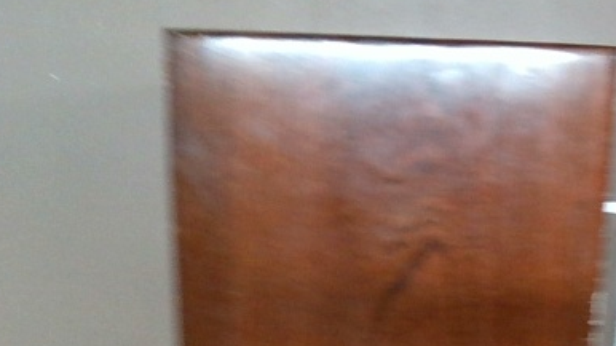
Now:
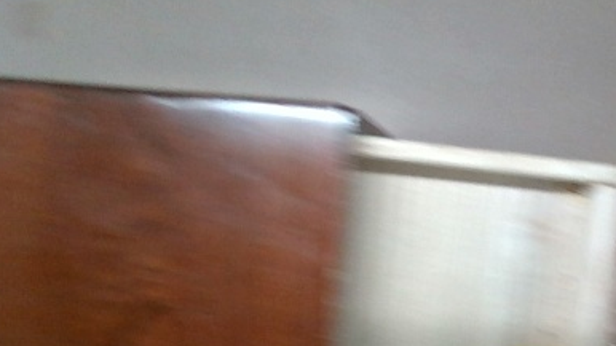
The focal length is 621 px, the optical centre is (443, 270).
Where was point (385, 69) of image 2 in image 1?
[557, 12]
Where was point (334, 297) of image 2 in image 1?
[605, 227]
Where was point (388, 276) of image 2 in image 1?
hidden
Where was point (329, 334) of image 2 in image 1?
[600, 262]
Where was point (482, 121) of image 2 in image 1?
out of view
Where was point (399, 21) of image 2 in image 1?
out of view
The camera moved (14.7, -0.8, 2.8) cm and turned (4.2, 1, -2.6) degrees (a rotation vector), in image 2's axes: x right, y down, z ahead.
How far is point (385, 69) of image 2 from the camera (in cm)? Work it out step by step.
Same point in image 1: (557, 12)
Lens distortion: small
Without the rotation = (557, 12) rotated by (-4.2, -1, 2.6) degrees = (553, 70)
Shift in x = 553 − 385 = 168 px
Pixels from centre = 553 − 443 = 110 px
Depth = (focal length × move right − pixels from centre × move ahead) / shift = (621 × 14.7 − 110 × 2.8) / 168 = (9128.7 − 308) / 168 = 8820.7 / 168 = 52.5 cm
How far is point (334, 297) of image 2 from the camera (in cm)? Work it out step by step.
Same point in image 1: (605, 227)
Lens distortion: small
Without the rotation = (605, 227) rotated by (-4.2, -1, 2.6) degrees = (594, 280)
Shift in x = 594 − 334 = 260 px
Pixels from centre = 594 − 443 = 151 px
Depth = (focal length × move right − pixels from centre × move ahead) / shift = (621 × 14.7 − 151 × 2.8) / 260 = (9128.7 − 422.8) / 260 = 8705.9 / 260 = 33.5 cm
